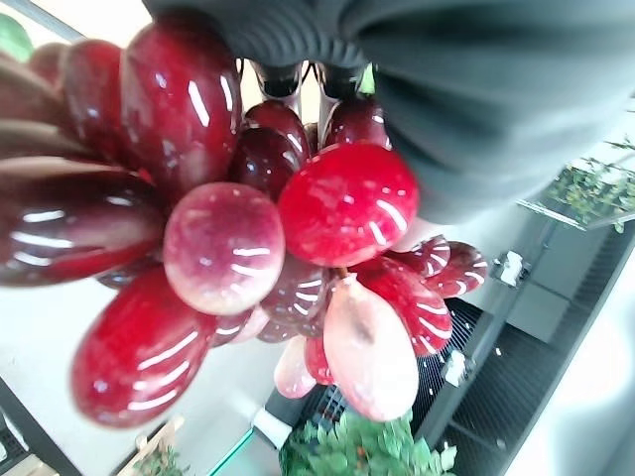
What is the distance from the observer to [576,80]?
46 millimetres

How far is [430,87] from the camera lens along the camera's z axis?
0.182 ft

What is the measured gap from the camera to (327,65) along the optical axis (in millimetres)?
95

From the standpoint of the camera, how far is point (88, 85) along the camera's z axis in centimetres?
6.7

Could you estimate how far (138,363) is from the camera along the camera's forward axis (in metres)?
0.064

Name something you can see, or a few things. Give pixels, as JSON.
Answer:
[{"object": "grapes", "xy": [259, 248]}]

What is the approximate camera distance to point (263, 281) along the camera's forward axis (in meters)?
0.065

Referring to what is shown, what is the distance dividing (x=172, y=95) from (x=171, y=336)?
0.050 metres

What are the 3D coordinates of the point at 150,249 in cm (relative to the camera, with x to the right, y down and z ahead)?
(-4.0, -0.1, 7.2)

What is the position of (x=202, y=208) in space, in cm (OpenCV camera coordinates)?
(-2.5, -1.0, 6.3)

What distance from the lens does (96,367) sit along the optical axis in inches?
2.49

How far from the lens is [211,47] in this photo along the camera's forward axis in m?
0.064

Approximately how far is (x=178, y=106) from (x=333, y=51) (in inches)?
1.51

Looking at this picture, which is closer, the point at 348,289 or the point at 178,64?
the point at 178,64

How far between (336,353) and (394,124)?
57 mm

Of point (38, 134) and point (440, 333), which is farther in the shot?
point (440, 333)

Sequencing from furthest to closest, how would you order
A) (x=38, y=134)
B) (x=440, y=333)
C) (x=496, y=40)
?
(x=440, y=333)
(x=38, y=134)
(x=496, y=40)
